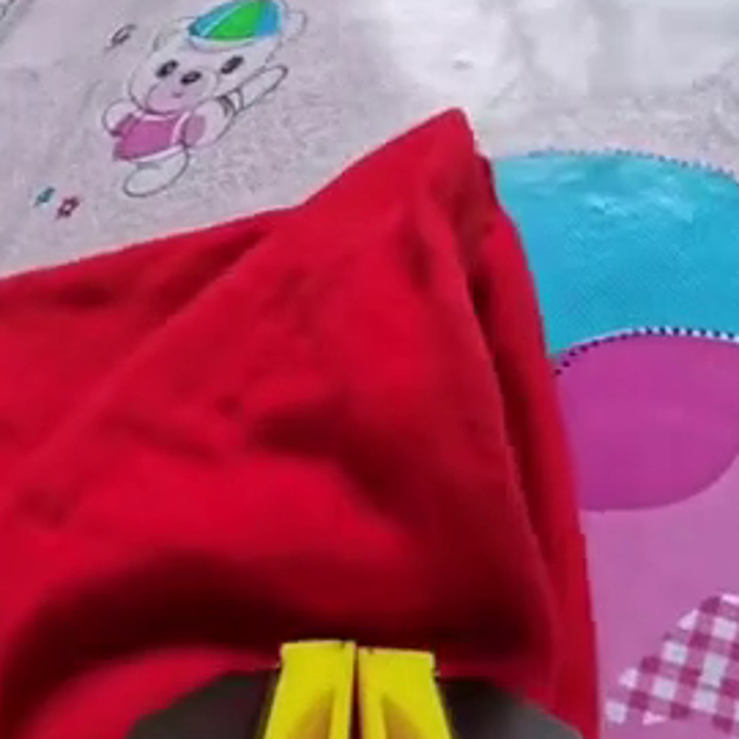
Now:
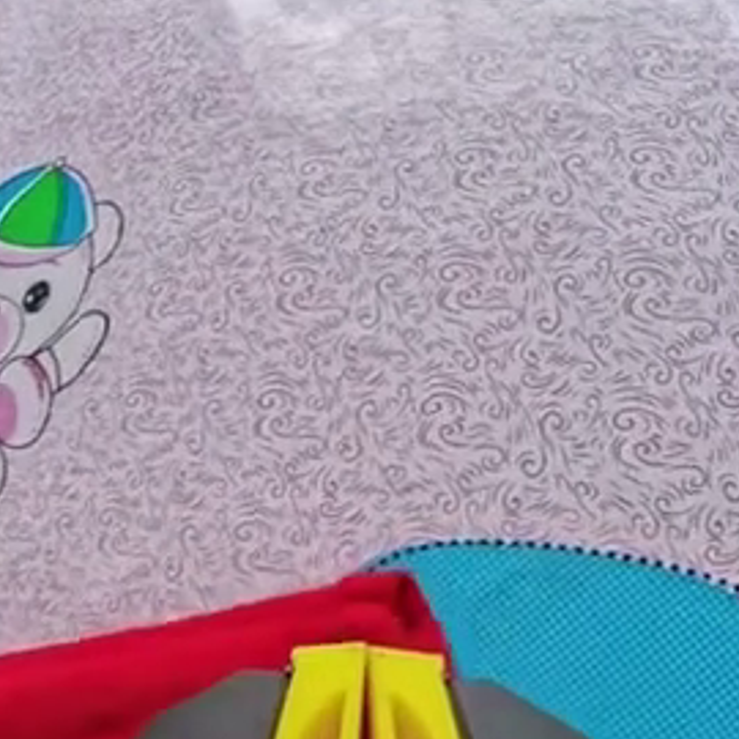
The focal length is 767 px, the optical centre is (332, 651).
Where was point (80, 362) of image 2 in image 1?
[260, 94]
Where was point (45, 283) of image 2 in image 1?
[239, 57]
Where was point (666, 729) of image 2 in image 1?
[668, 248]
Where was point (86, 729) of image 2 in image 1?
[222, 260]
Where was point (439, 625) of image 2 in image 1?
[501, 196]
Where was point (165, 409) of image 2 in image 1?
[320, 109]
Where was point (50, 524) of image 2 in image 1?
[216, 184]
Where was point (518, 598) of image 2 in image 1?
[561, 179]
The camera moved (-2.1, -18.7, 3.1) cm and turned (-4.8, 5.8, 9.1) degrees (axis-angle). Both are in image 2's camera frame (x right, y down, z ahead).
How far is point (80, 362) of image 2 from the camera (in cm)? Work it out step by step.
Match in image 1: (260, 94)
Lens distortion: too large to triangulate
Estimated depth ~ 26.5 cm
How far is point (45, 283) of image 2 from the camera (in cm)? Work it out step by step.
Match in image 1: (239, 57)
Lens distortion: too large to triangulate
Estimated depth ~ 27.6 cm
